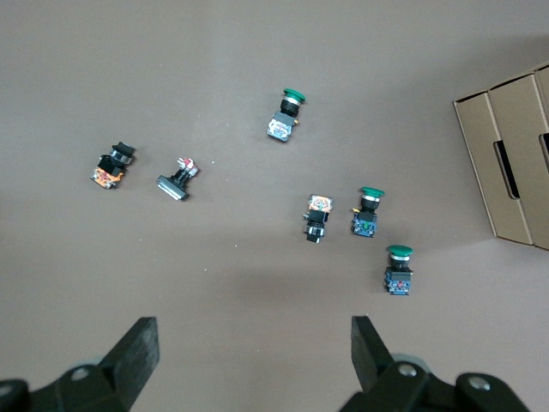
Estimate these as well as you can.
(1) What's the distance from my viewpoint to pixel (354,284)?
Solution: 57.1 centimeters.
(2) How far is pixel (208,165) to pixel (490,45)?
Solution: 50.3 centimeters.
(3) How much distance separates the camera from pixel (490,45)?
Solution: 53.8 centimeters.
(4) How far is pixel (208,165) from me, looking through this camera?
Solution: 55.5 centimeters.
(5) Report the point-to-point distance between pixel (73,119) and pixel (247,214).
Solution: 33.0 centimeters.
